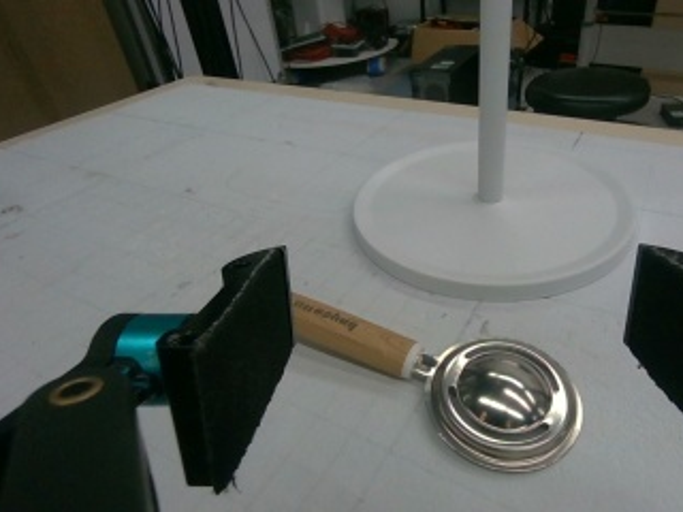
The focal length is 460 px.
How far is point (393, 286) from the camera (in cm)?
29.1
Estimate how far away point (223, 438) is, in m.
0.069
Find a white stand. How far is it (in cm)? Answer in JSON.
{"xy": [483, 240], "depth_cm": 30.6}
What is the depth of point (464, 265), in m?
0.284
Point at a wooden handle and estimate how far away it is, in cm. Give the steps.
Location: (331, 329)
Edges: (343, 357), (358, 319)
Apparent span = sqrt((358 - 343)**2 + (357 - 319)**2) = 41 px
Actual span ~ 2.0 cm
Distance = focal length * actual span / apparent span = 460 * 2.0 / 41 = 22.4 cm
